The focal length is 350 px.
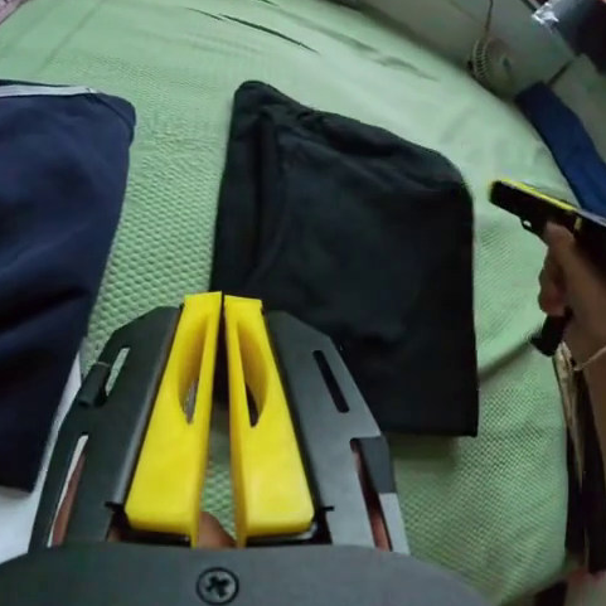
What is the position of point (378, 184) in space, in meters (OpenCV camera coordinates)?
(0.085, -0.127, 0.374)

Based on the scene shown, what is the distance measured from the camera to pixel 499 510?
0.313 meters

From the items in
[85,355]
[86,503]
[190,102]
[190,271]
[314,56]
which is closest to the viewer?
[86,503]

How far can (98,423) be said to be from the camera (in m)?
0.068

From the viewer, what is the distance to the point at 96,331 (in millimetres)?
198

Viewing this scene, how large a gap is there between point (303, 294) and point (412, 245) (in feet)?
0.491

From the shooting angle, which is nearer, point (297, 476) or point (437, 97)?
point (297, 476)

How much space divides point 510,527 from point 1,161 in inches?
22.30

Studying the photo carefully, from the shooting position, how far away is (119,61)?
0.333m

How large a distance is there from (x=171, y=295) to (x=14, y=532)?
18.5 cm

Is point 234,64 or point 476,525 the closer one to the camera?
point 476,525

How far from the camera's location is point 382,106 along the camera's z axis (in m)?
0.556

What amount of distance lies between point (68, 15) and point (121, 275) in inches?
18.74

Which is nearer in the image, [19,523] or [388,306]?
[19,523]

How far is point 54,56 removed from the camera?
295 mm

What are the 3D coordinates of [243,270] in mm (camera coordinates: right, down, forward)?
(-45, -26, 267)

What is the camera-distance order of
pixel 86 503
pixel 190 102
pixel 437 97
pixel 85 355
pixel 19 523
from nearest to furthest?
pixel 86 503 < pixel 19 523 < pixel 85 355 < pixel 190 102 < pixel 437 97

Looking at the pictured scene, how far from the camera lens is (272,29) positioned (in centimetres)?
53.8

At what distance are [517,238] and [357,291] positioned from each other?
417 millimetres

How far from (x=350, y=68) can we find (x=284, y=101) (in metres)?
0.296

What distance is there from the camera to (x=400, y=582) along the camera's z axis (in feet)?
0.159

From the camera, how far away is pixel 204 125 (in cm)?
32.7

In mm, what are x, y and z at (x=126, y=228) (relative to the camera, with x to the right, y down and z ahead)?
(-129, -58, 237)
